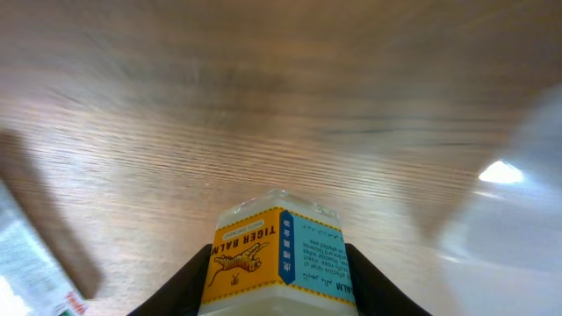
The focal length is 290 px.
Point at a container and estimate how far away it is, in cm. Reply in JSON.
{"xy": [277, 273], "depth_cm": 6.5}
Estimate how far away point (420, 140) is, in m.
0.127
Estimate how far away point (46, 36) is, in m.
0.102
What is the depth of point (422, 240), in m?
0.163
